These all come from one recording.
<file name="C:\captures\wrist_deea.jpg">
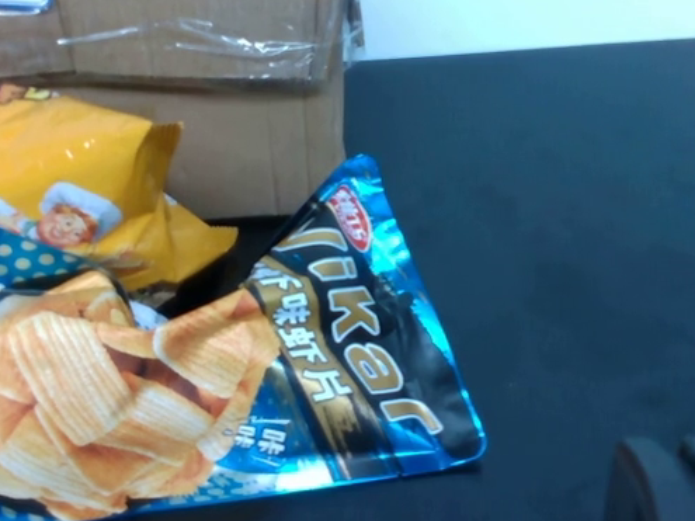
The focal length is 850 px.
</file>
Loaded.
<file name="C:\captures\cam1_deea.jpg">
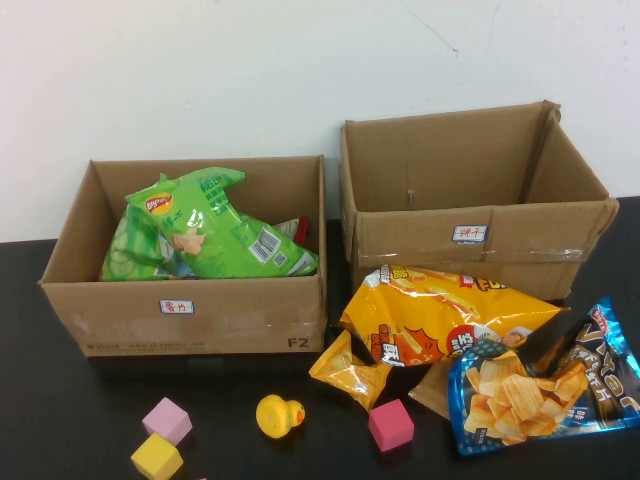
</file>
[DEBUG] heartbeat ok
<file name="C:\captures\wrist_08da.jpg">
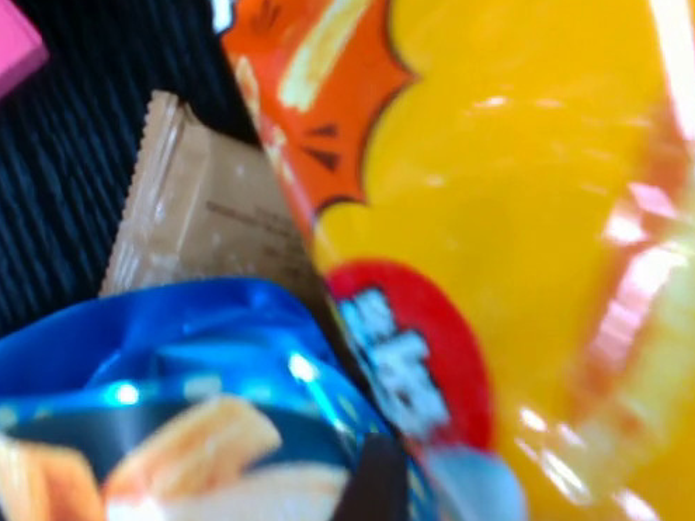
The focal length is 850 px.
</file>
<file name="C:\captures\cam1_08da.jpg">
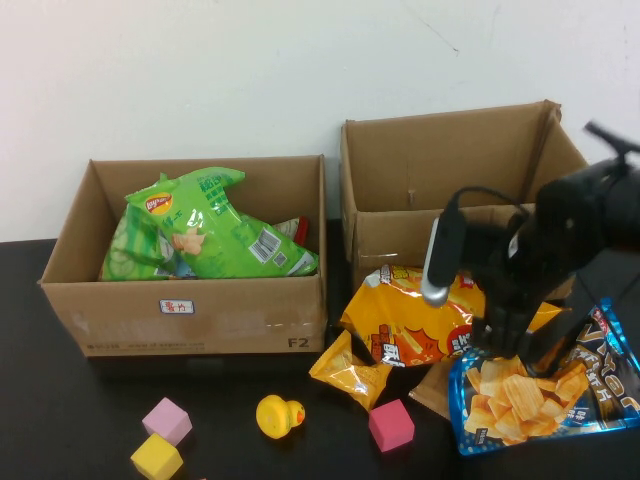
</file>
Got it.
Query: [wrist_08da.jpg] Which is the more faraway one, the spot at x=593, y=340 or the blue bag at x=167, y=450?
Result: the blue bag at x=167, y=450
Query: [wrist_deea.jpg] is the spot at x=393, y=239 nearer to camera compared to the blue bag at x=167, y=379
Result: nope
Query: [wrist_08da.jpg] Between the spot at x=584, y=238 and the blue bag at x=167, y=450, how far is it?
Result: 7.6 centimeters
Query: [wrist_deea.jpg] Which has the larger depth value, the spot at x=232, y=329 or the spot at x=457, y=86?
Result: the spot at x=457, y=86
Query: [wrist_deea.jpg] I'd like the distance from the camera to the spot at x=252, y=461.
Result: 36.2 centimeters
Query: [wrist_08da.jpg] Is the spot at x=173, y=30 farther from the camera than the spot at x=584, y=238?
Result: yep
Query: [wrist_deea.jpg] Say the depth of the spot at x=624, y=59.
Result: 64.6 centimeters
